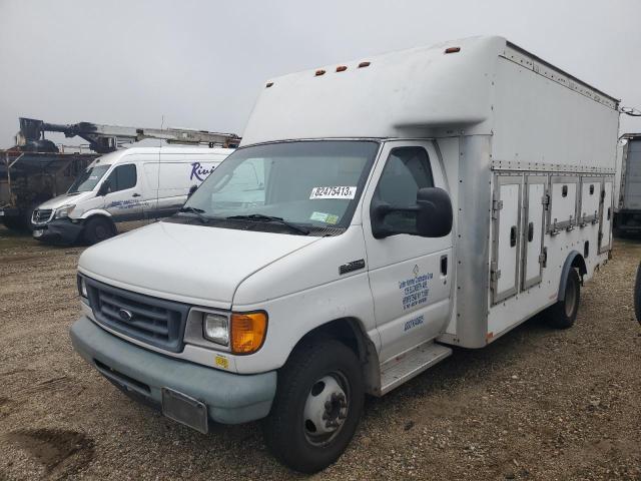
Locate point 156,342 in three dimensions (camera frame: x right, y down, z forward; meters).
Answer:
(-0.99, 0.62, 3.04)

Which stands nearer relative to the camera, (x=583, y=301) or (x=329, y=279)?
(x=329, y=279)

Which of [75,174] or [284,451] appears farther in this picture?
[75,174]

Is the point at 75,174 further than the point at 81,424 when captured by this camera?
Yes

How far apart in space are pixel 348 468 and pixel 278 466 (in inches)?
18.0

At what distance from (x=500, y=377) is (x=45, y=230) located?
12152 mm

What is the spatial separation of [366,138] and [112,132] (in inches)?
597

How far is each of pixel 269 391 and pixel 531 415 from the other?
2.37 m

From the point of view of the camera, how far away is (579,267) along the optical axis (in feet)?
20.9

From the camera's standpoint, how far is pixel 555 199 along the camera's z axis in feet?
17.7

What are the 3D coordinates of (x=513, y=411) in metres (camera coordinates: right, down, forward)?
(1.56, 1.39, 4.07)

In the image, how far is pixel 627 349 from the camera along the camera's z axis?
540 cm

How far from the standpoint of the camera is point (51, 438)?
3721mm

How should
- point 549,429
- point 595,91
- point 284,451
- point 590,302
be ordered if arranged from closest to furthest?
1. point 284,451
2. point 549,429
3. point 595,91
4. point 590,302

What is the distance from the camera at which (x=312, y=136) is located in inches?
161

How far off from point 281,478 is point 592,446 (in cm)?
221

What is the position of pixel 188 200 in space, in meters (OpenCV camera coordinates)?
(-1.13, -0.34, 4.31)

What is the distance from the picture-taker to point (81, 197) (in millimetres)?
12969

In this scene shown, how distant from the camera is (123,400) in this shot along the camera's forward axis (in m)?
4.25

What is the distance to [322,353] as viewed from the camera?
123 inches

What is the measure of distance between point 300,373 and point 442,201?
139 centimetres

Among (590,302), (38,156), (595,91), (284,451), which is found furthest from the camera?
(38,156)

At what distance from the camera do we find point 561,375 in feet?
15.6
